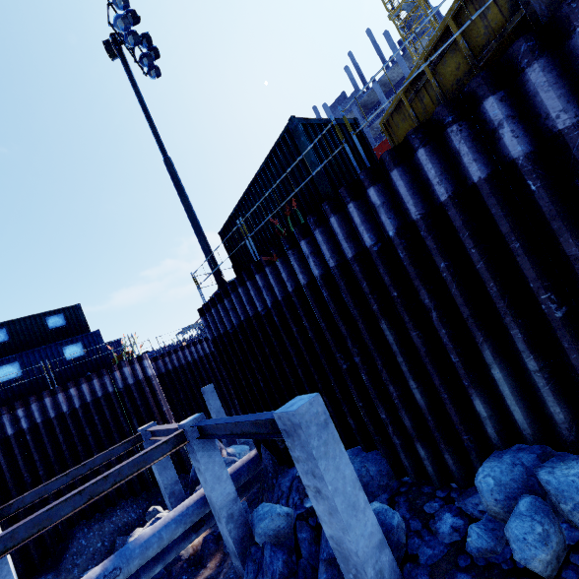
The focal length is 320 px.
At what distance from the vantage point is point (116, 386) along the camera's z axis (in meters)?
16.2

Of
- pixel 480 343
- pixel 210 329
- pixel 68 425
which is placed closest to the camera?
pixel 480 343

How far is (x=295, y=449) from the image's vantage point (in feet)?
16.5

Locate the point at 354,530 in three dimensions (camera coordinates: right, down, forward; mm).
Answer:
(982, 3630, 4681)

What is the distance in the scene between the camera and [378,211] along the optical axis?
5690 mm

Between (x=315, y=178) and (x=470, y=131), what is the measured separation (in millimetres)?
3740

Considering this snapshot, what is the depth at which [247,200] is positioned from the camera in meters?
10.4

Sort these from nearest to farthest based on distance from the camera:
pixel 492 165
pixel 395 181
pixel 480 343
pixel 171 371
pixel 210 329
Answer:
pixel 492 165
pixel 480 343
pixel 395 181
pixel 210 329
pixel 171 371

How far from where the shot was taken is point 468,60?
5.48 meters

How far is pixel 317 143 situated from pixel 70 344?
1765 cm

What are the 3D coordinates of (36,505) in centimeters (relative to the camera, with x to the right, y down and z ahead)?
(-1058, 904, 1287)

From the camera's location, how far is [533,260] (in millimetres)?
4338

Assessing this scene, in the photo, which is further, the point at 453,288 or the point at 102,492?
the point at 102,492

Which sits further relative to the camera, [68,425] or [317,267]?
[68,425]

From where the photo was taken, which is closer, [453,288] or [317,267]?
[453,288]

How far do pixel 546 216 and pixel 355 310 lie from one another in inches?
134

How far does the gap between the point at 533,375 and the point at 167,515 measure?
10292 mm

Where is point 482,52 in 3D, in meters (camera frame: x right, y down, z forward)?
(3.12, -3.83, 5.22)

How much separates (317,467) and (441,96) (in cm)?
699

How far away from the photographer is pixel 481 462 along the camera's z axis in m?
5.48

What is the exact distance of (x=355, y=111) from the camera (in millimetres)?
47293

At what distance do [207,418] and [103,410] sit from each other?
8.12 meters

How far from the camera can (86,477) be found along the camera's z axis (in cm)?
1418
